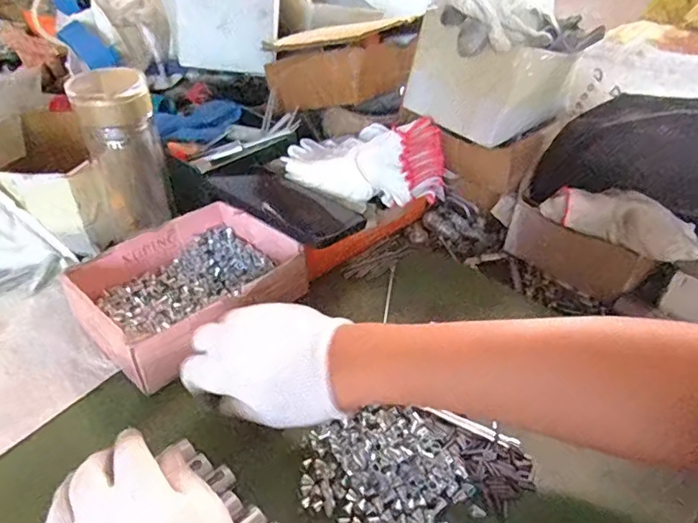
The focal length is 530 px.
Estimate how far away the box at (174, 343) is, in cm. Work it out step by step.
Edge pixels: (104, 354), (286, 235)
True size: about 20.0 cm
Size in pixels = sqrt((286 - 104)^2 + (354 - 235)^2) = 217 px
Distance from the camera = focal length * true size / size in pixels = 530 * 20.0 / 217 = 48.8 cm
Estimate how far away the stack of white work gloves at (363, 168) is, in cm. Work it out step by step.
Edge pixels: (287, 177), (444, 157)
True size: about 17.2 cm
Size in pixels = sqrt((444 - 287)^2 + (177 - 157)^2) = 158 px
Distance from the camera = focal length * true size / size in pixels = 530 * 17.2 / 158 = 57.7 cm
